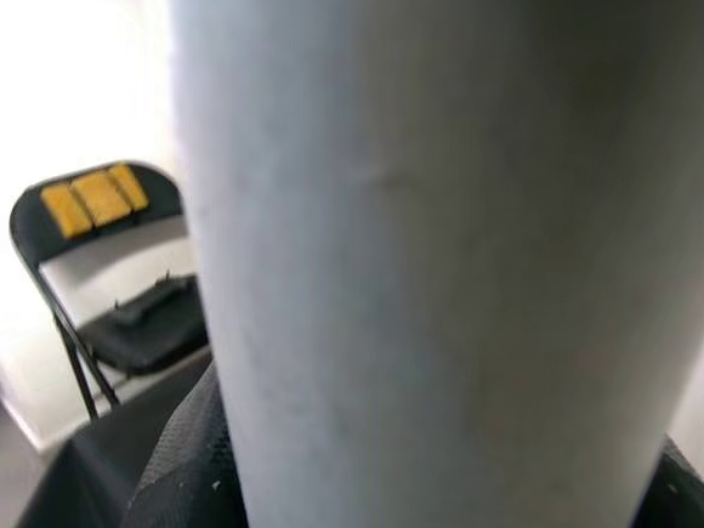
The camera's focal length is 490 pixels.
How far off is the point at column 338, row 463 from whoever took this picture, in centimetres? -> 6.3 centimetres
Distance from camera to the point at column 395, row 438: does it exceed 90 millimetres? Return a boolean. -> false
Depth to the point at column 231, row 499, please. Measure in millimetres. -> 64 millimetres
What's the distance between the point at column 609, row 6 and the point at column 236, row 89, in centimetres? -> 3.9 centimetres
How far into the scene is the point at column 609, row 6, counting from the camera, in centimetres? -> 4.8 centimetres
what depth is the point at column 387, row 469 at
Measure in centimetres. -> 6.2 centimetres
